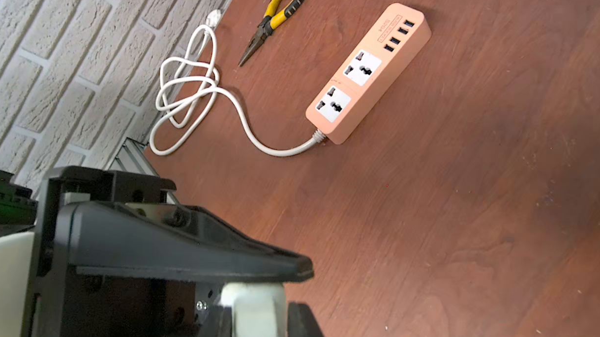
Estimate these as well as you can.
If this photo were printed on thin paper and viewed from the front, which side would the power strip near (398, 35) be on, right or left?
Right
With col = 1 - int(2 * x / width), which index would the power strip get, column 1 or column 0?
Column 0
